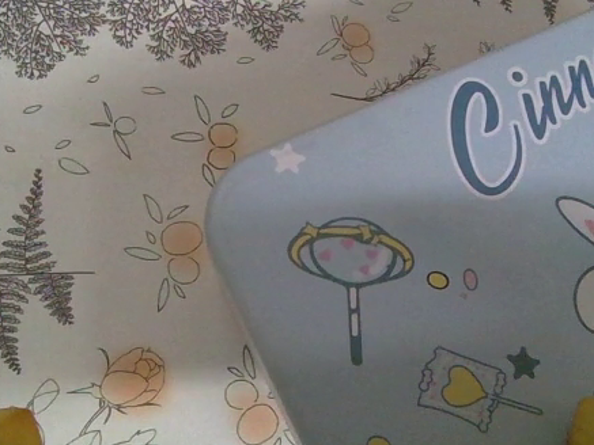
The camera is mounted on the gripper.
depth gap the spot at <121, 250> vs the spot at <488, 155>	6 cm
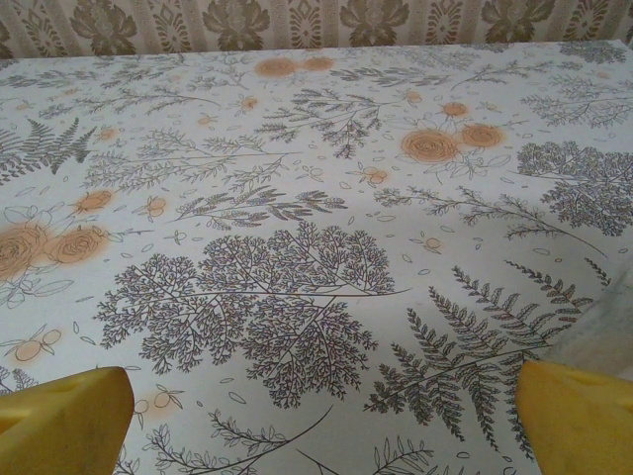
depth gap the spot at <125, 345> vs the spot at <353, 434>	3 cm
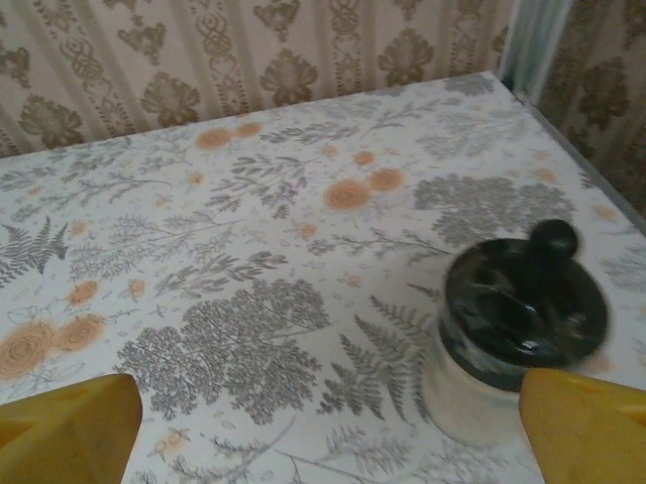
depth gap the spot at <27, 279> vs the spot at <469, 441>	12 cm
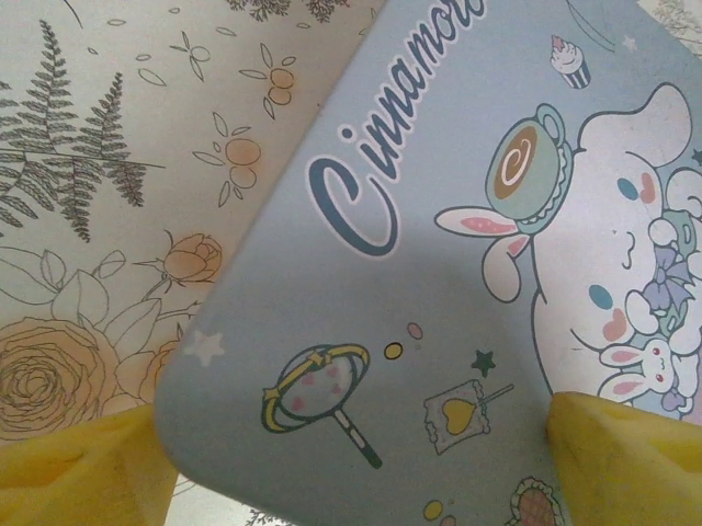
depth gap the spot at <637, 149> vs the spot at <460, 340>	3 cm
